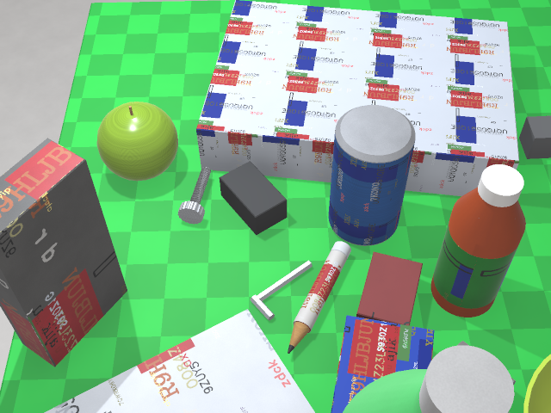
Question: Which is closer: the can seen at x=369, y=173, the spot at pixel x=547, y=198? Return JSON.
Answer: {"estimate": "can seen at x=369, y=173"}

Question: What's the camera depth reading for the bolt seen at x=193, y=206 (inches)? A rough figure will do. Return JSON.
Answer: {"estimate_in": 26}

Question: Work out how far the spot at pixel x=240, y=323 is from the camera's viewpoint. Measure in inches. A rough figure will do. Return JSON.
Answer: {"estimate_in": 24}

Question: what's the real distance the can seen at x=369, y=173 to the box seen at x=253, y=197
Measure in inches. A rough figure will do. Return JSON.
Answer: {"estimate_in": 5}

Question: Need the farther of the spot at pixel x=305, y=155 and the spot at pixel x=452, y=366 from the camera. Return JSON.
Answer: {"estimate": "spot at pixel x=305, y=155"}

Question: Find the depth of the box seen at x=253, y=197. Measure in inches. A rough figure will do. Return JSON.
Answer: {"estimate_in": 26}

